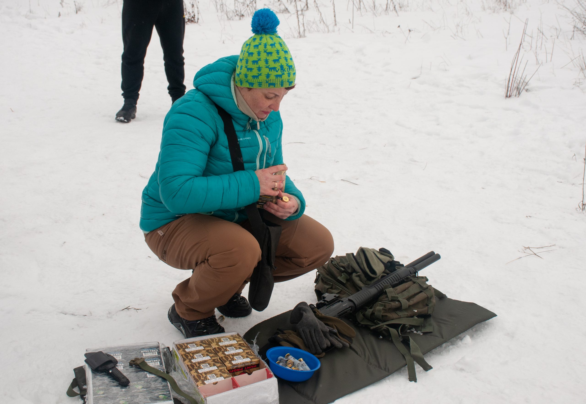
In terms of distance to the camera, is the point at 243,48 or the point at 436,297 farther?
the point at 436,297

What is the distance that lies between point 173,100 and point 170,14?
87cm

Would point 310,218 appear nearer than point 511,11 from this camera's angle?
Yes

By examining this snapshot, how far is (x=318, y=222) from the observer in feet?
7.56

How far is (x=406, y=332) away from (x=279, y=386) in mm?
737

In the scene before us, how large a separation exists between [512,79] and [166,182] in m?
4.76

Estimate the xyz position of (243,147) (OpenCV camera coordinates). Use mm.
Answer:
(-221, -244, 1953)

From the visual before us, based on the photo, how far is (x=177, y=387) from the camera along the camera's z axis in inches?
61.3

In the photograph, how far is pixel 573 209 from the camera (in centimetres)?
330

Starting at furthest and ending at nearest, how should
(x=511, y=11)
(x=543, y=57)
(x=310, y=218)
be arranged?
(x=511, y=11)
(x=543, y=57)
(x=310, y=218)

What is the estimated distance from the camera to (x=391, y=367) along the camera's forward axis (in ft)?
6.35

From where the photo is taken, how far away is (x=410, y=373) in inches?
75.3

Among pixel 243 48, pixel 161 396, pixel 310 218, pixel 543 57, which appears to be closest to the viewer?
pixel 161 396

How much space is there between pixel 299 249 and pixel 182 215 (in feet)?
1.96

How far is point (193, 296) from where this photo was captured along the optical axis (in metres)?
1.95

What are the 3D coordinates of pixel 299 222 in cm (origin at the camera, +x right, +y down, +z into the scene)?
(3, 10, 220)

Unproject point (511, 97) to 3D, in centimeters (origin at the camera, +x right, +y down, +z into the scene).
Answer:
(246, -118, 490)

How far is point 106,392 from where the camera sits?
152 cm

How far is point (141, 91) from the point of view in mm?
5449

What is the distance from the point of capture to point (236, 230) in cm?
190

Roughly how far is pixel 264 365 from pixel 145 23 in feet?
11.8

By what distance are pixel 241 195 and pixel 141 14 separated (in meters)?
3.09

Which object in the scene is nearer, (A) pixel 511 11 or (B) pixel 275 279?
(B) pixel 275 279
